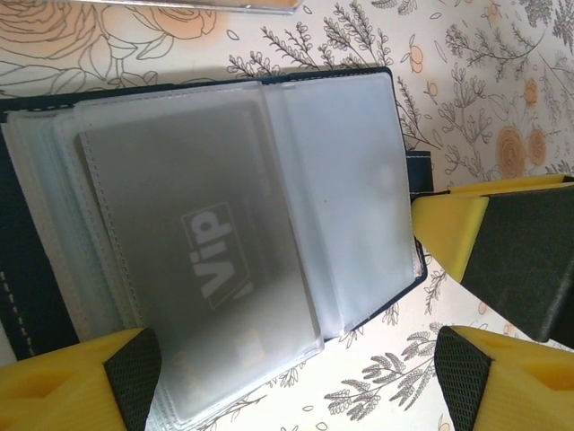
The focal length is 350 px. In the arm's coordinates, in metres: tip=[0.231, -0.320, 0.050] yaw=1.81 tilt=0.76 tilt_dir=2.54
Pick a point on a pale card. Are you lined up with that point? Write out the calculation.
Pale card: pixel (206, 270)
Where the gripper would land if it went straight down: (256, 324)
Offset right in the picture: about -0.016 m
Offset up in the picture: about 0.019 m
Picture right, in the arm's axes = (cos(yaw), sin(yaw)) = (cos(1.81), sin(1.81)) = (-0.237, 0.972)
Picture up, in the arm's axes = (-sin(yaw), cos(yaw)) = (-0.972, -0.237)
Move = offset right * picture right + offset up * picture up = -0.016 * (-0.237, 0.972) + 0.019 * (-0.972, -0.237) = (-0.015, -0.020) m
Goal = tip + move = (0.231, -0.320) + (-0.015, -0.020) = (0.216, -0.340) m
Distance to move = sqrt((-0.015)^2 + (-0.020)^2) = 0.025 m
Lined up (within 0.02 m)? 0.025 >= 0.02, so no
